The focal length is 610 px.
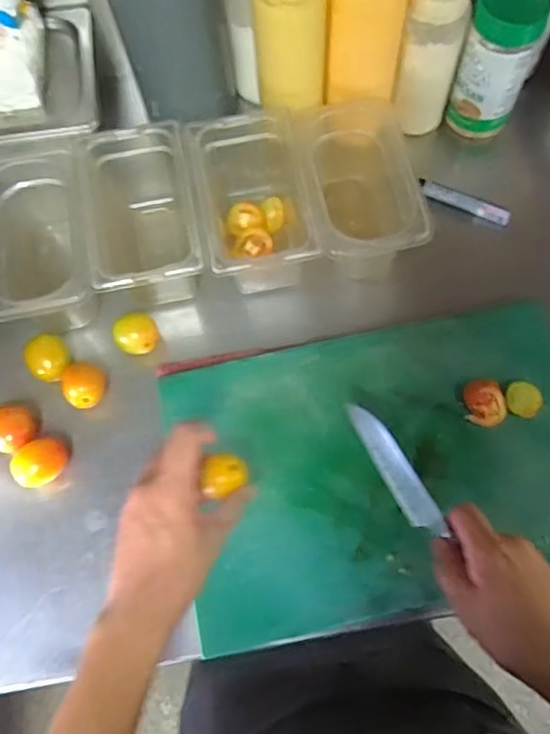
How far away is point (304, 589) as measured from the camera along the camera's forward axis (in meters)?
0.541

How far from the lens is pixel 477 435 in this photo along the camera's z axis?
57.7 cm

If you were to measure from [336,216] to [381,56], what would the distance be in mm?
159

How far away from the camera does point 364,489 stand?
574mm

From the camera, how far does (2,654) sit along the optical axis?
0.551 metres

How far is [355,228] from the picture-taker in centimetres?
66.4

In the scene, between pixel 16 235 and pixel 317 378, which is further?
pixel 16 235

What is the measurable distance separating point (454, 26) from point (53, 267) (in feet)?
1.586

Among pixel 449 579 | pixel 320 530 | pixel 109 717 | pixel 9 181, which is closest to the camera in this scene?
pixel 109 717

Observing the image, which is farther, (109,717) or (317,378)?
(317,378)

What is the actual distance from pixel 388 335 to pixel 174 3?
1.179ft

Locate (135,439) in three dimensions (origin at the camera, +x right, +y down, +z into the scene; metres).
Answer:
(-0.142, 0.074, 0.633)

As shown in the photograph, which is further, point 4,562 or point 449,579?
point 4,562

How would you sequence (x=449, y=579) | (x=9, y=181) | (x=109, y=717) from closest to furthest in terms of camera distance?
(x=109, y=717), (x=449, y=579), (x=9, y=181)

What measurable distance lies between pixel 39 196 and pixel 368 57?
1.201 ft

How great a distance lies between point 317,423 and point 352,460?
0.048 metres

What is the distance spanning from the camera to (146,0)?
552mm

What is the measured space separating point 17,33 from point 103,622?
530 millimetres

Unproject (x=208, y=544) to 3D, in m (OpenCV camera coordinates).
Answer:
(-0.050, 0.134, 0.465)

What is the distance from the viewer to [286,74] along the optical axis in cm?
61.2

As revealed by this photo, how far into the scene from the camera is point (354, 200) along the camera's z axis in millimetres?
660

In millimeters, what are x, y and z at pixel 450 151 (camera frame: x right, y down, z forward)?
(218, -266, 751)

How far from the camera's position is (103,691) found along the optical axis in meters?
0.408
